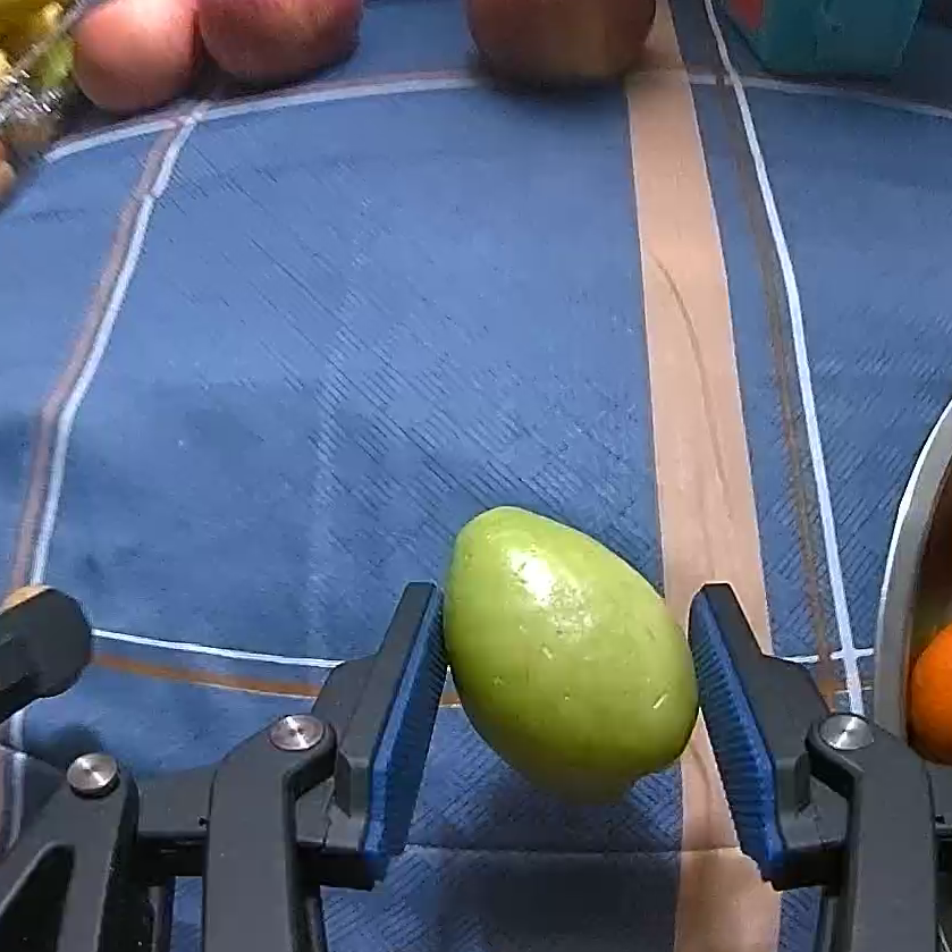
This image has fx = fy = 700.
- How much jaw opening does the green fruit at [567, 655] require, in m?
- roughly 0.036 m
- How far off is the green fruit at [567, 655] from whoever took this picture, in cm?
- roughly 10.0 cm
